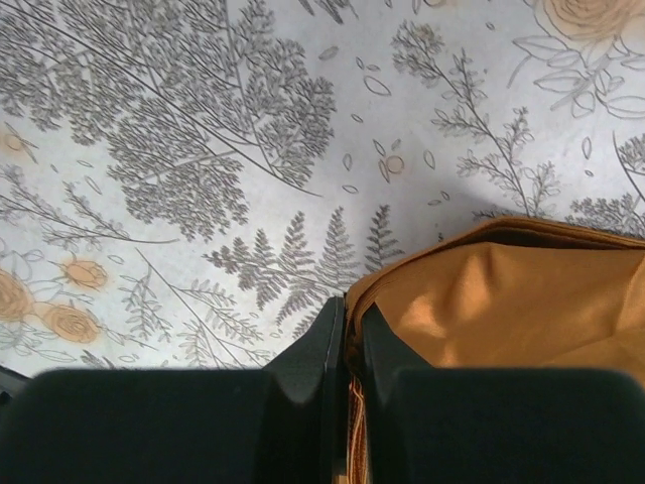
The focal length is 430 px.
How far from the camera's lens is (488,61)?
15.2 cm

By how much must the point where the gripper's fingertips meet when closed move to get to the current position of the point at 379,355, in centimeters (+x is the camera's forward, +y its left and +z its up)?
(-5.9, -0.1, -0.3)

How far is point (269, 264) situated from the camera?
0.21 metres

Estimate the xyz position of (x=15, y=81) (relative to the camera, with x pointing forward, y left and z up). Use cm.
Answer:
(17.5, 11.7, 6.1)

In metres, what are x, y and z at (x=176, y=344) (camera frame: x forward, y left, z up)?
(0.245, 0.080, -0.056)

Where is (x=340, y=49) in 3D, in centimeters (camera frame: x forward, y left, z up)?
(15.6, -0.7, 6.9)

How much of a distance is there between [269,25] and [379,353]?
122mm

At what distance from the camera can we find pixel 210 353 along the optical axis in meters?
0.25

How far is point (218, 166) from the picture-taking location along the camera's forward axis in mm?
186

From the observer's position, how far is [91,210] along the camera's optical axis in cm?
20.4

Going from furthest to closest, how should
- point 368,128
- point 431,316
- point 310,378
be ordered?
1. point 431,316
2. point 368,128
3. point 310,378

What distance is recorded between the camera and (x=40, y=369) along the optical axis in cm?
26.8

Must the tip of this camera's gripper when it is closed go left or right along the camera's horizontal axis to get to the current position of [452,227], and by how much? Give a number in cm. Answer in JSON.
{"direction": "right", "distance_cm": 4.7}

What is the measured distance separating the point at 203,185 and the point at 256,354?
102 mm

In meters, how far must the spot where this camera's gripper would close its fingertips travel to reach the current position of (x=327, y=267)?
0.06

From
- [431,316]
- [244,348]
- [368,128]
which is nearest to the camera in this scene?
[368,128]

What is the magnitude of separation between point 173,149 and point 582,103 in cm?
16.2

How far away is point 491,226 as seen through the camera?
7.26 inches

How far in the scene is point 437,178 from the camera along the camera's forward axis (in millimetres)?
178

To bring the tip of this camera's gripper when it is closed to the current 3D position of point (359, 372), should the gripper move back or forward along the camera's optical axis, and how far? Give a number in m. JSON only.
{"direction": "back", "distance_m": 0.044}

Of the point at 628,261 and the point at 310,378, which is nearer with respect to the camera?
the point at 310,378

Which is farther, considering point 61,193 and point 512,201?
point 61,193

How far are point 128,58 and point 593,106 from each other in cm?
17.5

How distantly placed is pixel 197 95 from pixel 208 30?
24 mm

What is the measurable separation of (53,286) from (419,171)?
192mm

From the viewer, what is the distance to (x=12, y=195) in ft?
0.67
